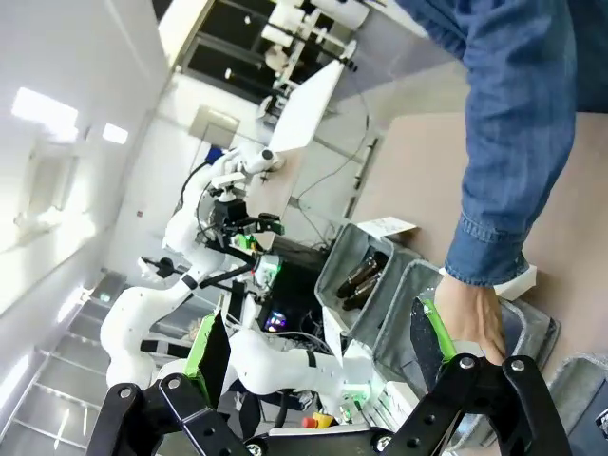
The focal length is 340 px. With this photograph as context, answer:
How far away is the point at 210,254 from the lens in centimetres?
82.6

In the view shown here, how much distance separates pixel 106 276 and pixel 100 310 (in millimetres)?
1022

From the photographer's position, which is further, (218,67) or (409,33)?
(218,67)

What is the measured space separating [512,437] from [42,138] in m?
2.867

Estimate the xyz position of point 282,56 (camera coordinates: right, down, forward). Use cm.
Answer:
(-32.9, -271.0, 480.8)

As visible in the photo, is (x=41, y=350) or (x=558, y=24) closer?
(x=558, y=24)

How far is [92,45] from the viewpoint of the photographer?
2246 mm

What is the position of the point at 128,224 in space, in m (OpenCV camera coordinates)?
(-2.892, -0.165, 5.230)

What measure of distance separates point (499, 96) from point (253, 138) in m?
5.744

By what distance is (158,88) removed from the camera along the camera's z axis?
194.29 inches

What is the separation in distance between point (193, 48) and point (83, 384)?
5.088 meters

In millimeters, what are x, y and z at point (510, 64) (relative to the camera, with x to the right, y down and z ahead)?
(186, -153, 247)

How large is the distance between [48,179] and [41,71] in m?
0.958

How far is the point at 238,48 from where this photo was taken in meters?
5.066

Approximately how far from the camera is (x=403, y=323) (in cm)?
62.7

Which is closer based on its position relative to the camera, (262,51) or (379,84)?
(379,84)

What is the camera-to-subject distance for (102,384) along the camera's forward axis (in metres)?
2.778

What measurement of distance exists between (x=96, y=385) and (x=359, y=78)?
4.535m

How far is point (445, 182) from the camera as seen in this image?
2.375ft

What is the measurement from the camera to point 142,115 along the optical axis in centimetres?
465.0

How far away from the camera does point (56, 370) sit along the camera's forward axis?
2.602 m

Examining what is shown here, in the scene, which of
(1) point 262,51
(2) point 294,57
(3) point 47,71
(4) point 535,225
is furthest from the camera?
(1) point 262,51

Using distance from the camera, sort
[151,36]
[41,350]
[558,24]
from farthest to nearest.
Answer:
[151,36], [41,350], [558,24]
